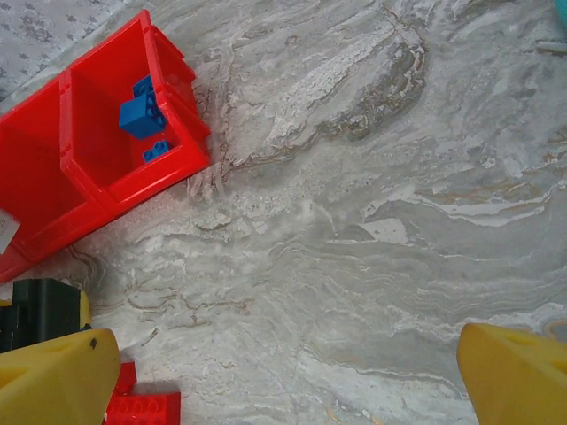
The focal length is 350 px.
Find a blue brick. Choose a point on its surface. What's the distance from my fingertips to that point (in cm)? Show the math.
Where the fingertips would meet: at (288, 343), depth ≈ 9.3 cm
Blue brick: at (143, 119), depth ≈ 38.1 cm
Ahead = object depth - fingertip depth = 38.1 - 9.3 = 28.8 cm
Right of the fingertips ≈ -15.8 cm
Down from the fingertips ≈ -13.9 cm
Total distance = √(ahead² + right² + down²) = √(28.8² + (-15.8)² + (-13.9)²) = 35.7 cm
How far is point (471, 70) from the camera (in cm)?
27.6
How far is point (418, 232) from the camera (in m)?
0.255
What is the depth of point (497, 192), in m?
0.241
